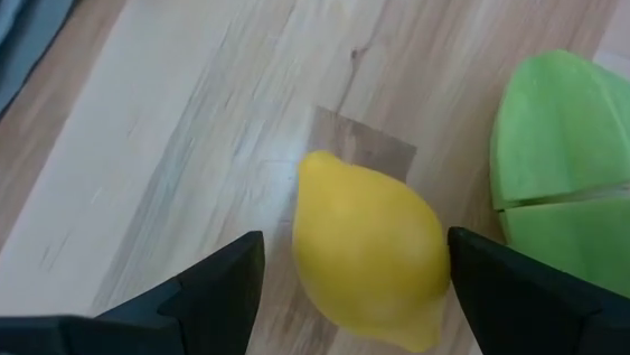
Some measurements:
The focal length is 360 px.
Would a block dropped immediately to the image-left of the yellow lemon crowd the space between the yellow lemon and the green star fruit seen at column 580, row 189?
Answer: No.
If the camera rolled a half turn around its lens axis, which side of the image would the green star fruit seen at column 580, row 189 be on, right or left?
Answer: Left.
